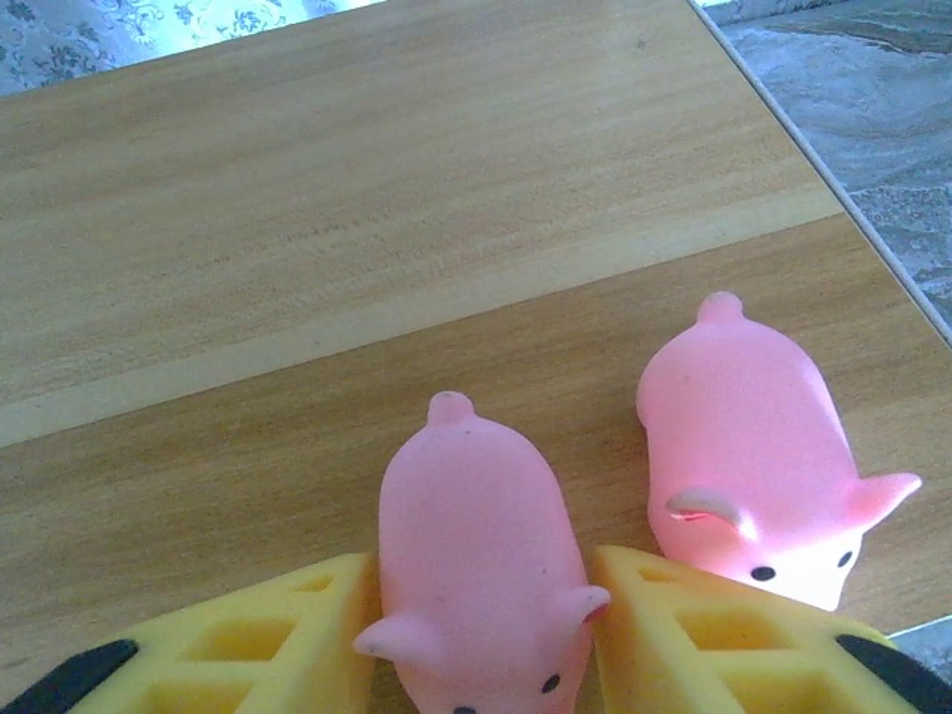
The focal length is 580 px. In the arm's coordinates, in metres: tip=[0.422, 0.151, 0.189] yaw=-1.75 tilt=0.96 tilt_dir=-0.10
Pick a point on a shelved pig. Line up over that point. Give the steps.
Shelved pig: at (469, 551)
Where the gripper would land: (484, 577)
Offset right in the image: about 0.000 m
Offset up in the image: about 0.000 m
Image right, in the arm's axes = (cos(yaw), sin(yaw)) = (cos(-1.75), sin(-1.75)) = (-0.178, -0.984)
Image up, in the arm's axes = (-sin(yaw), cos(yaw)) = (0.984, -0.178)
Move = offset right * image right + offset up * image up = 0.000 * (-0.178, -0.984) + 0.000 * (0.984, -0.178) = (0.000, 0.000) m
Goal = tip + move = (0.422, 0.151) + (0.000, 0.000) = (0.422, 0.151) m
Distance to move = sqrt(0.000^2 + 0.000^2) = 0.000 m
Lined up before moving (within 0.02 m)? 0.000 < 0.02, so yes
